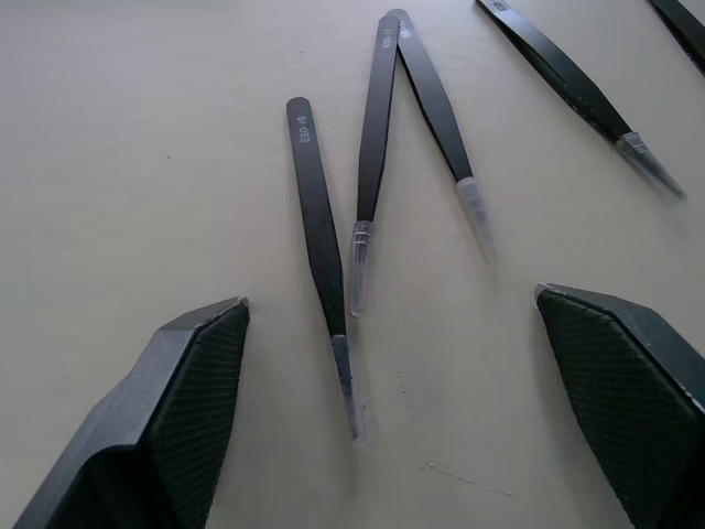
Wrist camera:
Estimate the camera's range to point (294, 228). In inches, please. 4.5 inches.
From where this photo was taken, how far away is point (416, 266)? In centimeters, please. 11.0 centimeters.
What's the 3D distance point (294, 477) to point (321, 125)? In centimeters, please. 9.7 centimeters.
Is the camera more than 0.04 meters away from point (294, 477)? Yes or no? Yes.
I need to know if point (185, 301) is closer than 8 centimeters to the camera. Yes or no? No.
